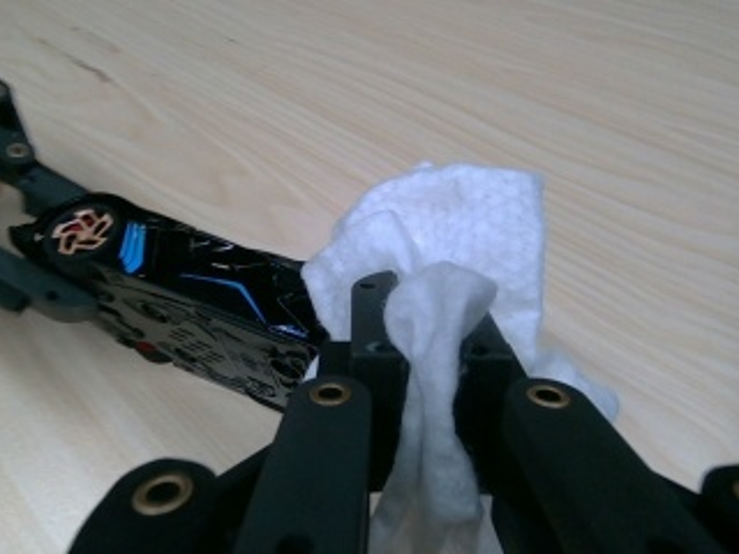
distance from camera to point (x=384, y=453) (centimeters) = 7.9
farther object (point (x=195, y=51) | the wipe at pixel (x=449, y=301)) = point (x=195, y=51)
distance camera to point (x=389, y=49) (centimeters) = 32.6
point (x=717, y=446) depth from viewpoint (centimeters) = 16.4
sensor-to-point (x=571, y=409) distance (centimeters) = 6.6
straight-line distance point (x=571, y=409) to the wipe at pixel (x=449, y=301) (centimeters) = 2.7
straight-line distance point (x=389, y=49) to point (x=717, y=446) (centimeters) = 27.8
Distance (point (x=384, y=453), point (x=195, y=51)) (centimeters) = 33.3
